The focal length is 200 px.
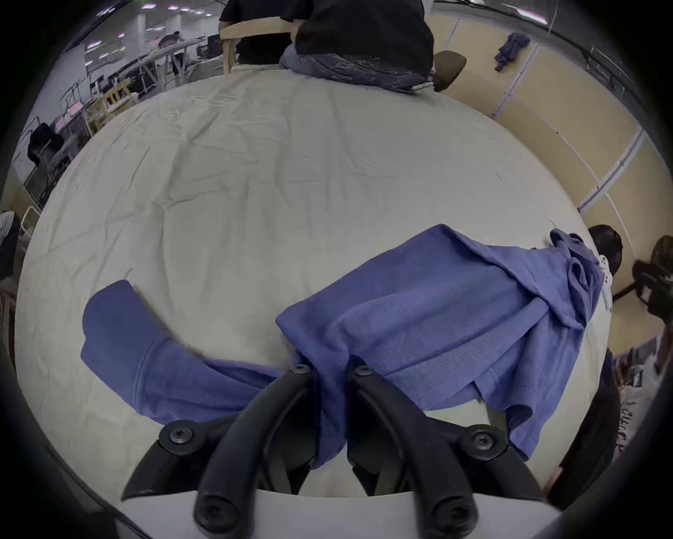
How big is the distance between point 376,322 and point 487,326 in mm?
91

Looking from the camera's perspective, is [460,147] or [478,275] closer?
[478,275]

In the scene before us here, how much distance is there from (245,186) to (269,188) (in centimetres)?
2.1

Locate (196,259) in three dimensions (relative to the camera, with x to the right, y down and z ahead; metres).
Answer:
(-0.093, -0.008, 0.112)

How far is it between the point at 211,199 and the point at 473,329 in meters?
0.22

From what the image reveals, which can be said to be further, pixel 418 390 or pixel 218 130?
pixel 218 130

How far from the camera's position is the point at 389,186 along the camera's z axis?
0.546 ft

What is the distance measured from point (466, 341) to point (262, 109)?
354 millimetres

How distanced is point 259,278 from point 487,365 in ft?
0.55

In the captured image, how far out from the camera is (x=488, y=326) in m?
0.12

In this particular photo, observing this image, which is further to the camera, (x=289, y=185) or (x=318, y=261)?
(x=289, y=185)

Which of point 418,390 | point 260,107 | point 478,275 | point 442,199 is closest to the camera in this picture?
point 418,390

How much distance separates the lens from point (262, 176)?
149 mm

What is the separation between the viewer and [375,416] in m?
0.06

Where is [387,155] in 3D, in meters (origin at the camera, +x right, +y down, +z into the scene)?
(0.055, -0.125, 0.190)

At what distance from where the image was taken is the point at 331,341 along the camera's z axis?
0.10 m

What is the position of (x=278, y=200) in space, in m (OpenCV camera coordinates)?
(-0.044, -0.053, 0.141)

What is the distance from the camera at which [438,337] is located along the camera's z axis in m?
0.11

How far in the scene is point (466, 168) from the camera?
0.22 meters

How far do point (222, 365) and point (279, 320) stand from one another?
4.4 centimetres

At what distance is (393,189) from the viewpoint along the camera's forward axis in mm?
165

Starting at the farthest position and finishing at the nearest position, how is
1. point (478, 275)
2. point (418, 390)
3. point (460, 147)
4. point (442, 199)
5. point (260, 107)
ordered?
point (460, 147) > point (260, 107) > point (442, 199) > point (478, 275) > point (418, 390)

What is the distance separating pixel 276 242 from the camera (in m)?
0.13
